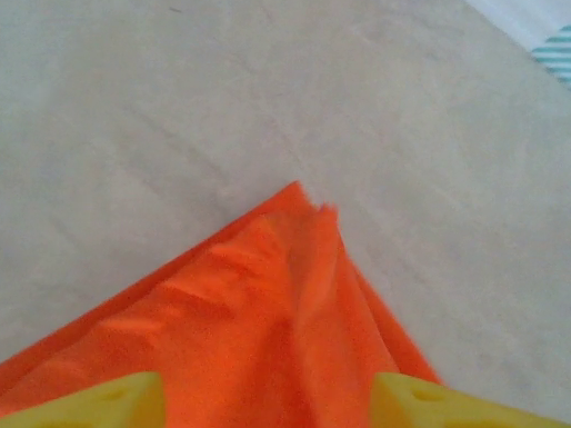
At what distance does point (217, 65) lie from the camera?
285mm

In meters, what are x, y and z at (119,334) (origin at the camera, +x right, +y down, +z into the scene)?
(-0.086, 0.062, 0.219)

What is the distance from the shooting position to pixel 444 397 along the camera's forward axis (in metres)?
0.08

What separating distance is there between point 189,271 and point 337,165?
4.69 inches

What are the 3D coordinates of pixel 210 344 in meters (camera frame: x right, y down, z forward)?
(-0.041, 0.071, 0.233)

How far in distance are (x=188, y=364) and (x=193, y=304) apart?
3.2 cm

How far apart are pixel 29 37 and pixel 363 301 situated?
0.26 metres

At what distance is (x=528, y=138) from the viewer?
33.3 cm

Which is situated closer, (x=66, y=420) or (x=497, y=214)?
(x=66, y=420)

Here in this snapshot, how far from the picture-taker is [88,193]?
0.25 meters

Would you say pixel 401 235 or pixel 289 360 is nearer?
pixel 289 360

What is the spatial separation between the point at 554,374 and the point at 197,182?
0.27 meters

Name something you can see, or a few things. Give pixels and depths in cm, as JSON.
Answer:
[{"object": "orange shorts", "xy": [270, 319], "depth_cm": 24.3}]

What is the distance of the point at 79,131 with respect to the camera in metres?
0.25

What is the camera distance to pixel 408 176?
0.989 ft

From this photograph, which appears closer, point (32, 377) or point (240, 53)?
point (32, 377)

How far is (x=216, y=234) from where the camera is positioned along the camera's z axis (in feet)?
0.85

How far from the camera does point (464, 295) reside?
0.29 metres
